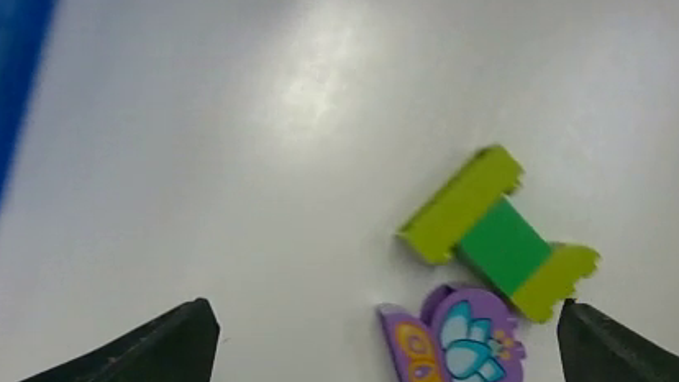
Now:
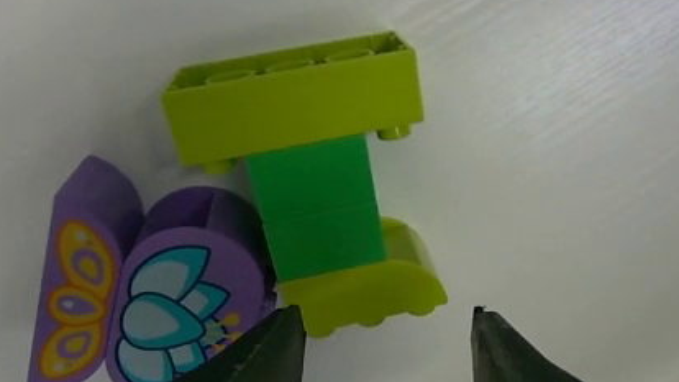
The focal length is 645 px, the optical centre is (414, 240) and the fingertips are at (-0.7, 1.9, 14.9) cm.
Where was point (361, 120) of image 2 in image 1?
[496, 189]
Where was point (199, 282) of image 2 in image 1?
[472, 321]
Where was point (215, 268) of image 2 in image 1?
[476, 308]
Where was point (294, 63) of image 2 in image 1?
[448, 189]
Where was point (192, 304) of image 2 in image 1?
[476, 336]
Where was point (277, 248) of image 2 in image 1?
[497, 279]
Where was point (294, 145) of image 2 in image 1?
[474, 221]
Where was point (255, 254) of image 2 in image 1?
[490, 290]
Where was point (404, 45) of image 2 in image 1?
[492, 146]
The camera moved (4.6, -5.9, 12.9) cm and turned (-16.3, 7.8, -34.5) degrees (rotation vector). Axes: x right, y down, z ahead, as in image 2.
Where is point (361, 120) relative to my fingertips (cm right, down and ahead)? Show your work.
In image 1: (496, 189)
Lens distortion: small
With the camera's turn undone = (496, 189) rotated by (16.3, -7.8, 34.5) degrees = (485, 41)
Parallax in x = 485 − 361 = 124 px
Pixels from centre = 485 − 414 = 71 px
Depth = (focal length × move right − pixels from centre × move ahead) ÷ parallax = (645 × 4.6 − 71 × 12.9) ÷ 124 = (2967 − 915.9) ÷ 124 = 2051.1 ÷ 124 = 16.5 cm
Right of the camera = (x − centre x) × depth ÷ focal length = (361 − 414) × 16.5 ÷ 645 = -1.4 cm
Down from the camera = (y − centre y) × depth ÷ focal length = (120 − 240) × 16.5 ÷ 645 = -3.1 cm
Offset = (right, down, depth) − fingertips = (-1.4, -3.1, 16.5) − (-0.7, 1.9, 14.9) = (-0.7, -5.0, 1.6) cm
Would closing now pinch that exact spot? no
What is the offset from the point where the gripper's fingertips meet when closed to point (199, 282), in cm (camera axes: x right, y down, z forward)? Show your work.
In image 1: (472, 321)
Lens distortion: small
With the camera's turn undone = (472, 321) rotated by (16.3, -7.8, 34.5) degrees = (387, 140)
Parallax in x = 387 − 199 = 188 px
Pixels from centre = 387 − 414 = -27 px
Depth = (focal length × move right − pixels from centre × move ahead) ÷ parallax = (645 × 4.6 − (-27) × 12.9) ÷ 188 = (2967 − (-348.3)) ÷ 188 = 3315.3 ÷ 188 = 17.6 cm
Right of the camera = (x − centre x) × depth ÷ focal length = (199 − 414) × 17.6 ÷ 645 = -5.9 cm
Down from the camera = (y − centre y) × depth ÷ focal length = (282 − 240) × 17.6 ÷ 645 = 1.1 cm
Offset = (right, down, depth) − fingertips = (-5.9, 1.1, 17.6) − (-0.7, 1.9, 14.9) = (-5.2, -0.8, 2.7) cm
Would closing now pinch that exact spot? no
